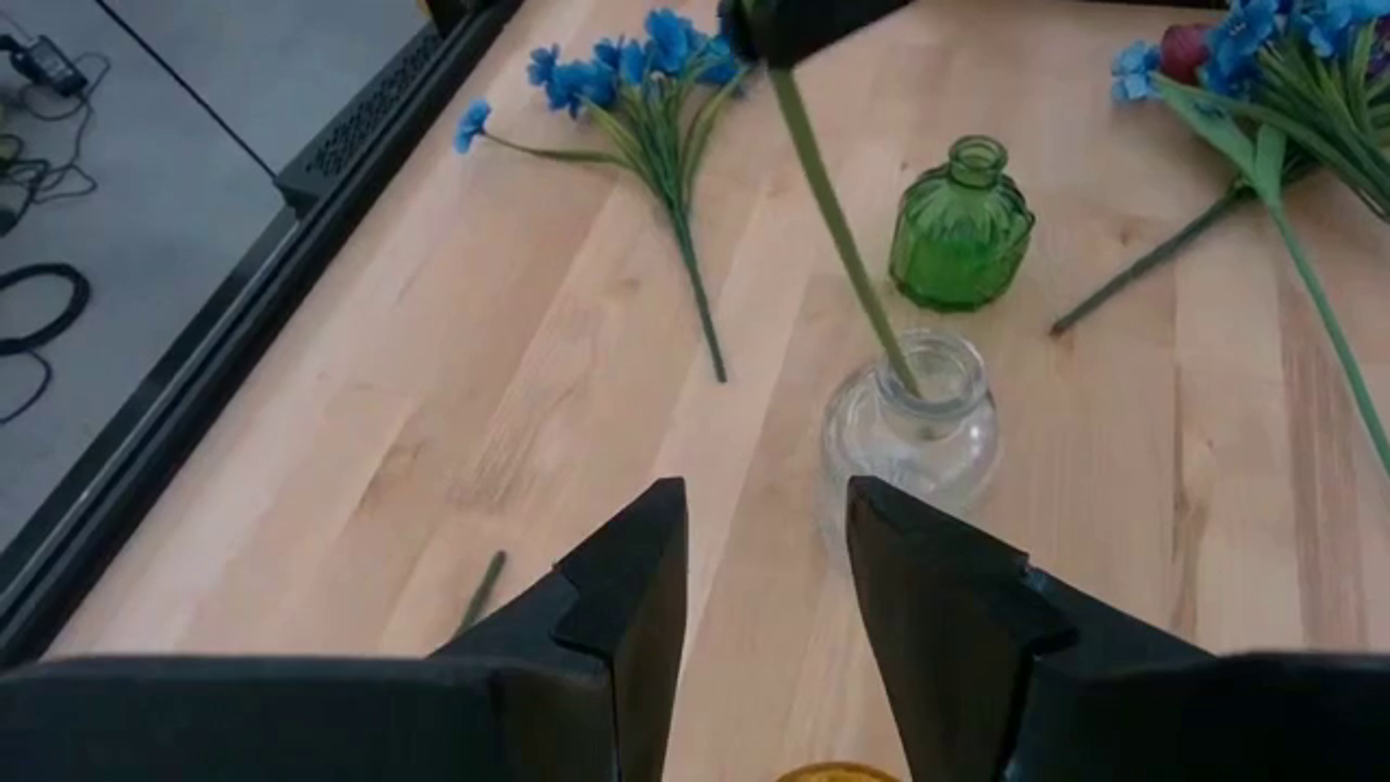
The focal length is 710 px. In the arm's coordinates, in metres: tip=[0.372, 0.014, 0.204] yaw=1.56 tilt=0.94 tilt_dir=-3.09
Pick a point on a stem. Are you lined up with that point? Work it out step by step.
Stem: pixel (1275, 207)
Where the gripper would land if it went straight down: (770, 732)
Error right in the picture ≈ 0.277 m
Error up in the picture ≈ 0.241 m
Picture right, in the arm's axes = (cos(yaw), sin(yaw)) = (cos(1.56), sin(1.56)) = (0.011, 1.000)
Picture up, in the arm's axes = (-sin(yaw), cos(yaw)) = (-1.000, 0.011)
Move = error right · picture right + error up · picture up = 0.277 · (0.011, 1.000) + 0.241 · (-1.000, 0.011) = (-0.238, 0.280) m
Target = tip + move = (0.372, 0.014) + (-0.238, 0.280) = (0.134, 0.294) m
Distance to move = √((-0.238)² + 0.280²) = 0.367 m
Lined up (within 0.02 m)? 0.367 ≥ 0.02, so no
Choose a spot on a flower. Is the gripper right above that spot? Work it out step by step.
Flower: pixel (1136, 61)
Where the gripper would land if it went straight down: (770, 732)
Error right in the picture ≈ 0.219 m
Error up in the picture ≈ 0.321 m
Picture right, in the arm's axes = (cos(yaw), sin(yaw)) = (cos(1.56), sin(1.56)) = (0.011, 1.000)
Picture up, in the arm's axes = (-sin(yaw), cos(yaw)) = (-1.000, 0.011)
Move = error right · picture right + error up · picture up = 0.219 · (0.011, 1.000) + 0.321 · (-1.000, 0.011) = (-0.319, 0.223) m
Target = tip + move = (0.372, 0.014) + (-0.319, 0.223) = (0.053, 0.237) m
Distance to move = √((-0.319)² + 0.223²) = 0.389 m
Lined up (within 0.02 m)? 0.389 ≥ 0.02, so no
